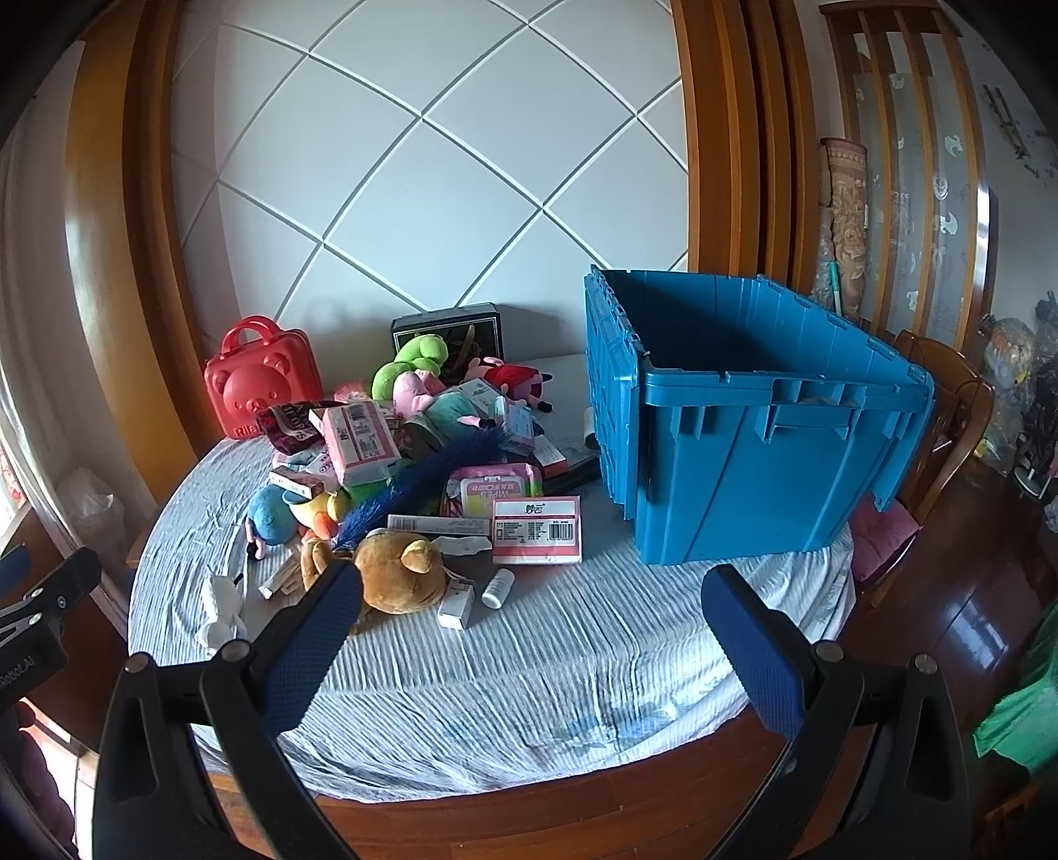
**Question:** To get the big blue crate at (754,424) out of the picture by the shortest sideways route, do I slide it right or left?
**Answer:** right

**Question:** With x increasing rightward, is the step dx from the big blue crate at (754,424) to the image centre positive?
**Answer:** no

